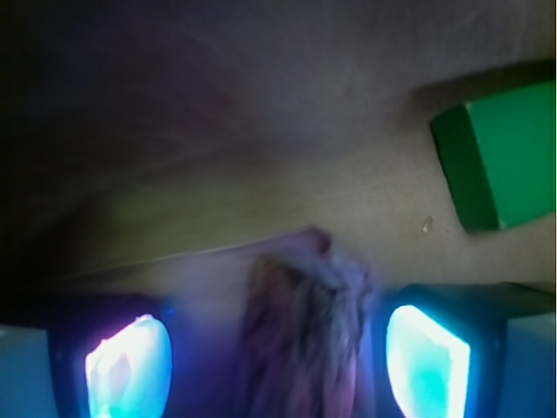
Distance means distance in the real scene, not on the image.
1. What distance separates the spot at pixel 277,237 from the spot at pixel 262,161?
Looks like 1.9 cm.
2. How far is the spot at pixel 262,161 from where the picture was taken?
6.9 cm, roughly.
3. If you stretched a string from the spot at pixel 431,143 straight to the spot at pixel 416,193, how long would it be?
It's about 1.4 cm.
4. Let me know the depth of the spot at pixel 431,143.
7.3 cm from the camera.
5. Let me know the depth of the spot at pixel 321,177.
The spot at pixel 321,177 sits about 7.2 cm away.
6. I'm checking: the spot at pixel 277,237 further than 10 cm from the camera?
No.
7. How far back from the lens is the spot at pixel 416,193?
Depth: 7.3 cm.
